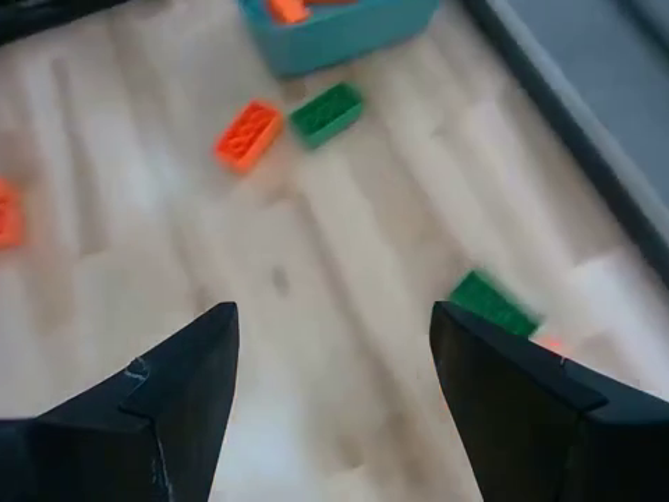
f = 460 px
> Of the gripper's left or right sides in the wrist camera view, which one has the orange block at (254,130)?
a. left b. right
a. left
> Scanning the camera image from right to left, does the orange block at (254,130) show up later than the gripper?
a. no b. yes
b. yes
